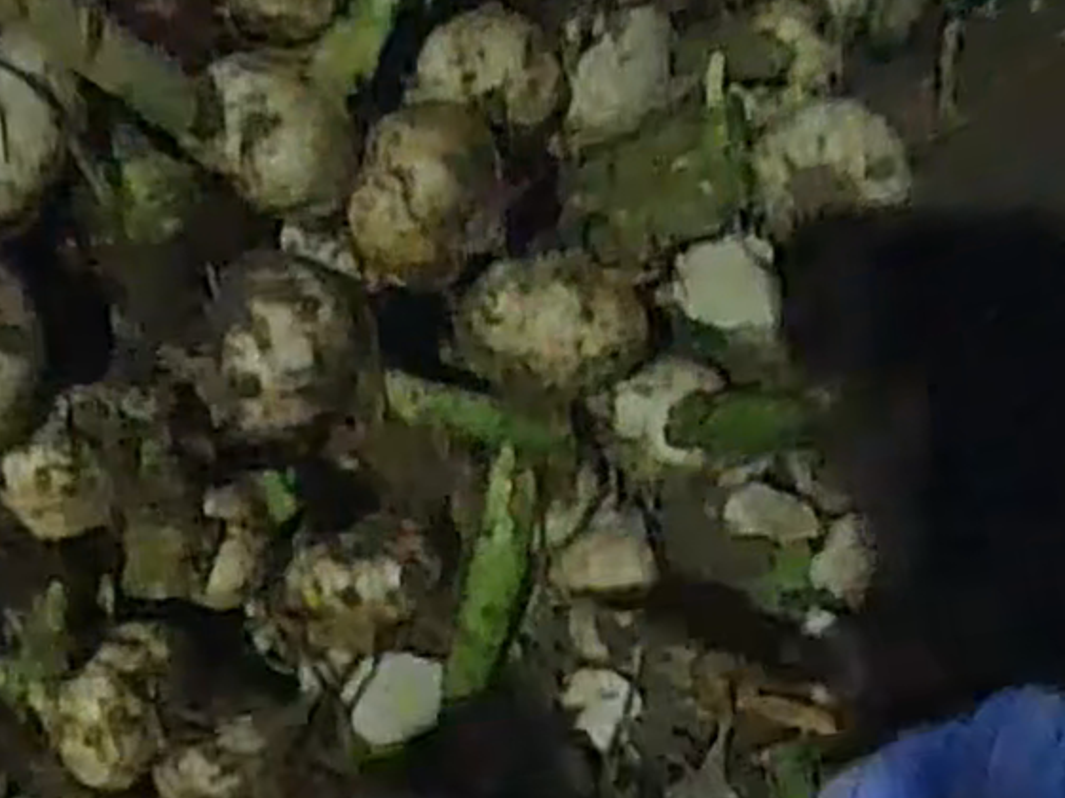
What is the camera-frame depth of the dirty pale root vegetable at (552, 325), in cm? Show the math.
Edge pixels: (452, 325), (652, 325)
Real span across the line of sight ≈ 6.7 cm
Apparent span = 652 − 452 = 200 px
Focal length ≈ 1400 px
Distance from the camera = focal length × real span / apparent span = 1400 × 6.7 / 200 = 46.9 cm
